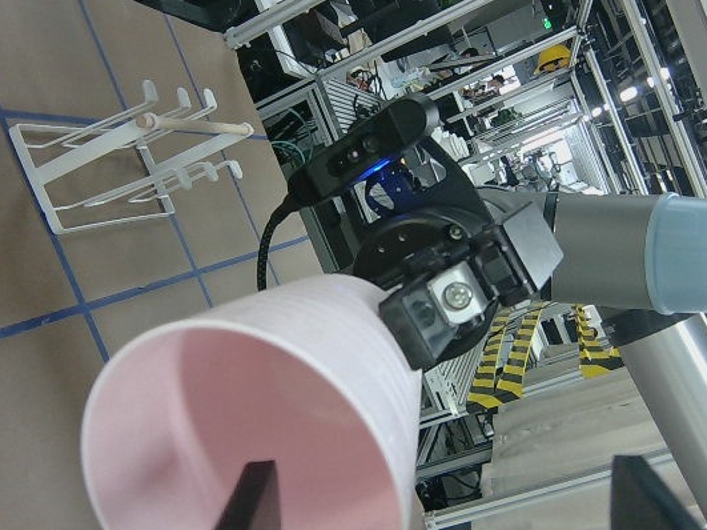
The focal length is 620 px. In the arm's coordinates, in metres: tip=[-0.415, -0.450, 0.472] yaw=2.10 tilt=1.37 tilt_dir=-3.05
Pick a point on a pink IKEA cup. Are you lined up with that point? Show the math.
Pink IKEA cup: at (292, 376)
Where the gripper would land if lowered vertically: (414, 486)
Offset right in the image ≈ -0.008 m
Offset up in the image ≈ 0.052 m
Image right, in the arm's axes = (cos(yaw), sin(yaw)) = (cos(2.10), sin(2.10)) = (-0.505, 0.863)
Image up, in the arm's axes = (-sin(yaw), cos(yaw)) = (-0.863, -0.505)
Move = offset right × image right + offset up × image up = -0.008 × (-0.505, 0.863) + 0.052 × (-0.863, -0.505) = (-0.041, -0.033) m
New position = tip + move = (-0.415, -0.450) + (-0.041, -0.033) = (-0.456, -0.483) m
Length of the move = √((-0.041)² + (-0.033)²) = 0.053 m
Lined up (within 0.02 m)? 0.053 ≥ 0.02, so no
